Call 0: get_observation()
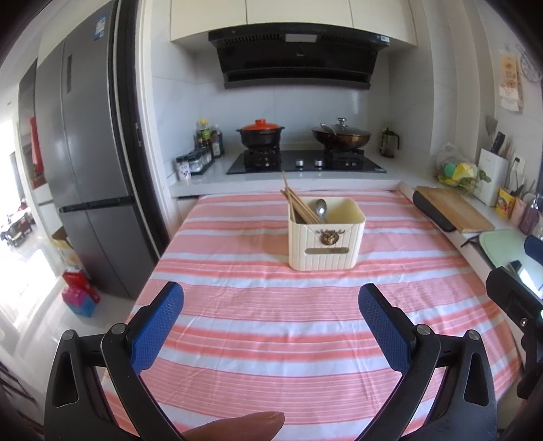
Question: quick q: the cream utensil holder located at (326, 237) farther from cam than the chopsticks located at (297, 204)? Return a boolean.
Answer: false

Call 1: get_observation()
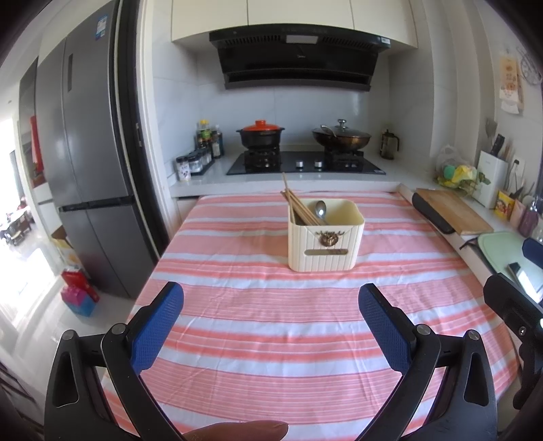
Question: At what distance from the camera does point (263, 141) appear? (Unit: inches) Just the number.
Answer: 38.2

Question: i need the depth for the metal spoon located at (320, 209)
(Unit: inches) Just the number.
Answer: 19.8

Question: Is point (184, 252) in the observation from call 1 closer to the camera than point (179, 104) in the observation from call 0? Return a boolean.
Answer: true

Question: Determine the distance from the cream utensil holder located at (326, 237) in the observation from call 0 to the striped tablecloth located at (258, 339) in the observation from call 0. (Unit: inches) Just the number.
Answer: 9.2

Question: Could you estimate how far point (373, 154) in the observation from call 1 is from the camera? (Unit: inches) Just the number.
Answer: 48.4

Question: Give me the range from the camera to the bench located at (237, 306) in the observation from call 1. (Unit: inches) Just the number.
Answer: 15.4

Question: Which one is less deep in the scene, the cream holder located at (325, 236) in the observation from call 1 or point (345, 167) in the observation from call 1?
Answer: cream holder located at (325, 236) in the observation from call 1

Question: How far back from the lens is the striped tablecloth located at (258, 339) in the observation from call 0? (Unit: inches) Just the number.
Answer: 12.8

